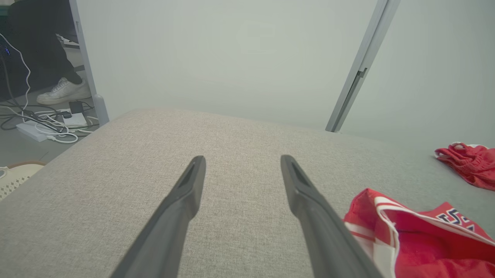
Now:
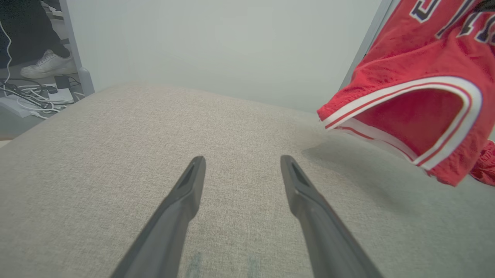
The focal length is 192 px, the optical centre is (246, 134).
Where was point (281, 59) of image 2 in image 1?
[280, 79]
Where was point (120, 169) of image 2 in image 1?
[145, 187]
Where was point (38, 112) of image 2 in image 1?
[54, 136]
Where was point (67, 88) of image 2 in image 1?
[80, 112]
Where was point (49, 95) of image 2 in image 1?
[64, 120]
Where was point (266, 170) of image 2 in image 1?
[270, 183]
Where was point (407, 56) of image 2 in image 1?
moved
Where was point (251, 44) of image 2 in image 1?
[252, 67]
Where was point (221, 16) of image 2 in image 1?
[223, 44]
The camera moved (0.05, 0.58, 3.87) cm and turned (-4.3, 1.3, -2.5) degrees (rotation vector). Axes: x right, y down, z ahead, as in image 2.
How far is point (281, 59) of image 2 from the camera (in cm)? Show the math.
Match in image 1: (280, 79)
Lens distortion: small
With the camera's turn undone = (280, 79) rotated by (4.3, -1.3, 2.5) degrees = (279, 65)
Disparity in y = 65 − 59 = 6 px, too small to triangulate
Depth by eye ≈ 64.7 cm
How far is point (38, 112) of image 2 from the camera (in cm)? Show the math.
Match in image 1: (54, 136)
Lens distortion: too large to triangulate
Depth by eye ≈ 89.4 cm
